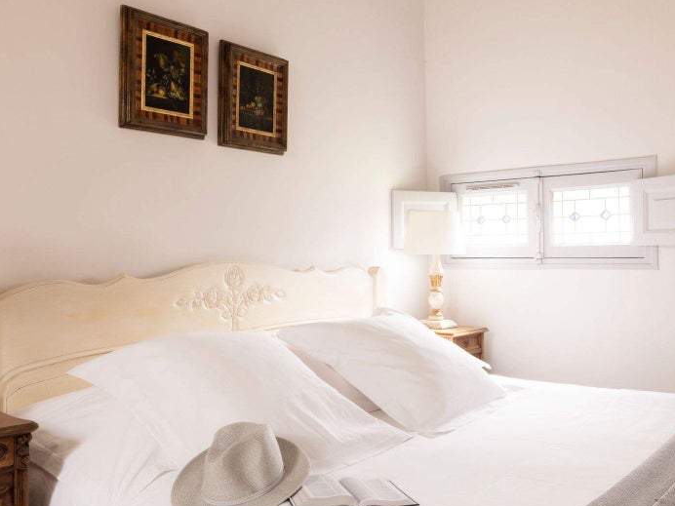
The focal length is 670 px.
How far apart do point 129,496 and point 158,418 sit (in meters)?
0.23

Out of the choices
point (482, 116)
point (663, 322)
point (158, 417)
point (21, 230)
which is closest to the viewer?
point (158, 417)

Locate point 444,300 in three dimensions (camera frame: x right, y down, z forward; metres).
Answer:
(0.66, 0.30, 4.16)

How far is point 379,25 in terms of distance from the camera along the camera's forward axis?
382cm

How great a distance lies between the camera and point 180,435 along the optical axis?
178 centimetres

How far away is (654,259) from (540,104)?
1049 mm

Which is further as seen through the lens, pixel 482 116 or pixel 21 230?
pixel 482 116

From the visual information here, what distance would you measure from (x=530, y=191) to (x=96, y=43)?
2434 mm

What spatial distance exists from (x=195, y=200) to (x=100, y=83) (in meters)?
0.58

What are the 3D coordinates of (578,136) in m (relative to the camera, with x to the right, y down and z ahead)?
(1.31, -0.63, 3.62)

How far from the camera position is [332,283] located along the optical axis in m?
3.31

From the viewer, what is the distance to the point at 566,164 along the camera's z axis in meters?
3.67

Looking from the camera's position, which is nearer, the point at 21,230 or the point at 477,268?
the point at 21,230

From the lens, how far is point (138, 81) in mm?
2498

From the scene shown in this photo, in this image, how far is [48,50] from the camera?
2282 mm

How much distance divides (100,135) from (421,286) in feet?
7.55

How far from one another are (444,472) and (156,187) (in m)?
1.54

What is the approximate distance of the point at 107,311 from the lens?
2.34 metres

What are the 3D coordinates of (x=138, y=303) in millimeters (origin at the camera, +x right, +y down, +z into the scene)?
(-722, 183, 2430)

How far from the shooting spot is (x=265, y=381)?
1978 millimetres

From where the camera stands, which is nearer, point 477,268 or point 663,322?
point 663,322

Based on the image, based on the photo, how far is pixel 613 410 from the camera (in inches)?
95.8

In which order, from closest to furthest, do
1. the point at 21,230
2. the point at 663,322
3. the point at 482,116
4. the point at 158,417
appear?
1. the point at 158,417
2. the point at 21,230
3. the point at 663,322
4. the point at 482,116
